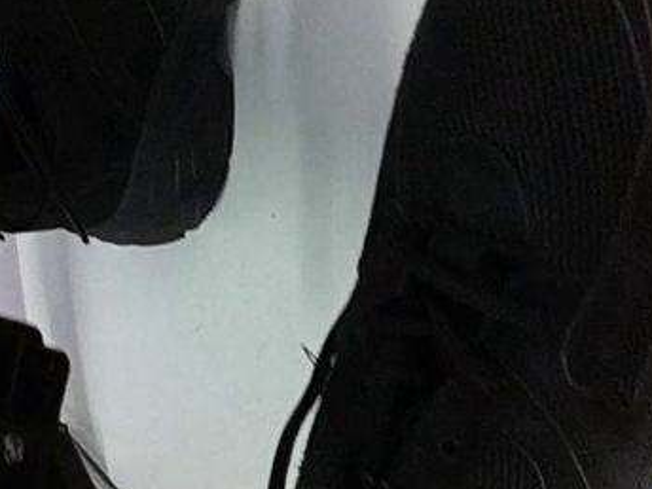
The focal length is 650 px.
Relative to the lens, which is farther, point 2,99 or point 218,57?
point 218,57

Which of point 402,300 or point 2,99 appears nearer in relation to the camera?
point 402,300

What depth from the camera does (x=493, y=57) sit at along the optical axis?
116 millimetres

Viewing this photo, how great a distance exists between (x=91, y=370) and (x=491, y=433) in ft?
1.492

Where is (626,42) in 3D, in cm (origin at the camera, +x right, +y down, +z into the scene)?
(5.3, -3.6, 10.3)

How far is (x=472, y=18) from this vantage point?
11.9 centimetres

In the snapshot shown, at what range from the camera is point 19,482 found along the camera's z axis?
0.141 m

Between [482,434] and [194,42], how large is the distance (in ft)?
0.666

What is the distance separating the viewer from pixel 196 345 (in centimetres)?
36.0

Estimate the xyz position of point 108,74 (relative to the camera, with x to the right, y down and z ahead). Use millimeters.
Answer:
(-84, -65, 238)

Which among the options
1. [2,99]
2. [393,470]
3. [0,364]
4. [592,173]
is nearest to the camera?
[592,173]

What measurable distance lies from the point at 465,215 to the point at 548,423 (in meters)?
0.044

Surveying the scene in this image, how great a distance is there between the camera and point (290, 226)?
0.277 metres

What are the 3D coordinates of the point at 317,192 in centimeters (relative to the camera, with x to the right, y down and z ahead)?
(-0.3, -2.1, 26.0)

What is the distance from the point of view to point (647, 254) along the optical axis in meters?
0.110

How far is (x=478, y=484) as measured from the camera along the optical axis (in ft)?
0.406

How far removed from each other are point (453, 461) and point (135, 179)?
199mm

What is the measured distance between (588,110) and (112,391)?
1.488 ft

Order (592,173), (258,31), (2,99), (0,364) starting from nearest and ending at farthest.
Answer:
(592,173) < (0,364) < (2,99) < (258,31)

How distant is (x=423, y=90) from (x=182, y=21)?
0.151 metres

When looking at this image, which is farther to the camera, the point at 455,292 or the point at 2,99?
the point at 2,99

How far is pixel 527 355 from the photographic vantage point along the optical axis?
4.65 inches

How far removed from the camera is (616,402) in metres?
0.118
